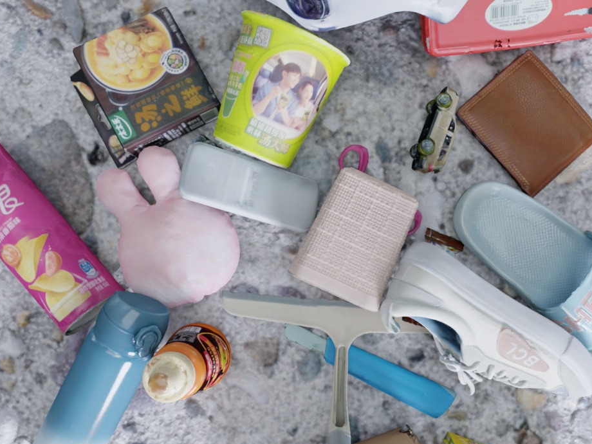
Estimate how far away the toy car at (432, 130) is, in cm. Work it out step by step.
Edge pixels: (453, 89), (421, 173)
Real size parallel to the image plane ≈ 9.2 cm
Apparent size = √((453 − 421)² + (173 − 89)²) = 90 px
Focal length ≈ 590 px
Distance from the camera = focal length × real size / apparent size = 590 × 9.2 / 90 = 60.3 cm
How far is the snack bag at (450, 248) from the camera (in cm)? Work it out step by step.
Edge pixels: (445, 234), (416, 324)
Real size parallel to the image plane ≈ 9.7 cm
Apparent size = √((445 − 416)² + (324 − 234)²) = 95 px
Distance from the camera = focal length × real size / apparent size = 590 × 9.7 / 95 = 60.2 cm
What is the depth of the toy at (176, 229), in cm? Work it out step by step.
Edge pixels: (140, 152), (216, 292)
Real size parallel to the image plane ≈ 15.9 cm
Apparent size = √((216 − 140)² + (292 − 152)²) = 159 px
Distance from the camera = focal length × real size / apparent size = 590 × 15.9 / 159 = 59.0 cm
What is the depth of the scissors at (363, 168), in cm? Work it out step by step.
Edge pixels: (342, 150), (420, 225)
Real size parallel to the image plane ≈ 11.3 cm
Apparent size = √((420 − 342)² + (225 − 150)²) = 108 px
Distance from the camera = focal length × real size / apparent size = 590 × 11.3 / 108 = 61.7 cm
